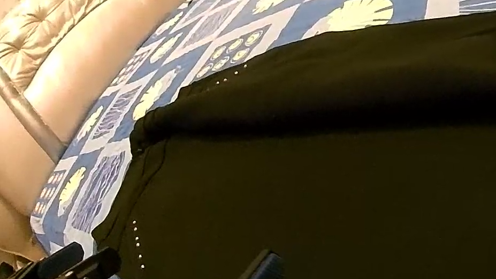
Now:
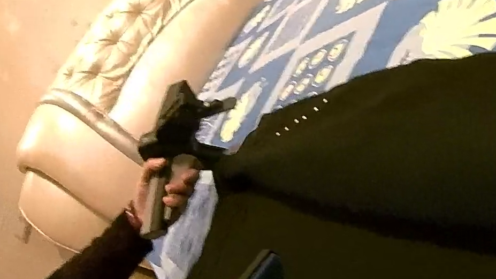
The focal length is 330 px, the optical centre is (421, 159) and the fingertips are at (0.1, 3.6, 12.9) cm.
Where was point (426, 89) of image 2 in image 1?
[332, 47]
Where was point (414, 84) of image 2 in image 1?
[323, 45]
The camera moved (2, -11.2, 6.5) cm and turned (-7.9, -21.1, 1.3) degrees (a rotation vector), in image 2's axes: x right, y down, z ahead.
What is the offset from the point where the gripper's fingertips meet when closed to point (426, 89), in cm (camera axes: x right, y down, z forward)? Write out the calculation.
In image 1: (332, 47)
Lens distortion: too large to triangulate
Depth by eye ≈ 27.4 cm
Right of the camera = (x - centre x) × depth / focal length = (426 - 421) × 27.4 / 330 = 0.4 cm
Down from the camera = (y - centre y) × depth / focal length = (89 - 159) × 27.4 / 330 = -5.8 cm
From the fingertips = (right, down, depth) - fingertips = (0.4, -5.8, 27.4) - (0.1, 3.6, 12.9) = (0.3, -9.4, 14.5) cm
Between the fingers? no
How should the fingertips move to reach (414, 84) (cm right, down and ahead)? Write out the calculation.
In image 1: (323, 45)
Lens distortion: too large to triangulate
Depth by eye ≈ 28.7 cm
Right of the camera = (x - centre x) × depth / focal length = (414 - 421) × 28.7 / 330 = -0.6 cm
Down from the camera = (y - centre y) × depth / focal length = (84 - 159) × 28.7 / 330 = -6.5 cm
From the fingertips = (right, down, depth) - fingertips = (-0.6, -6.5, 28.7) - (0.1, 3.6, 12.9) = (-0.7, -10.1, 15.8) cm
Between the fingers? no
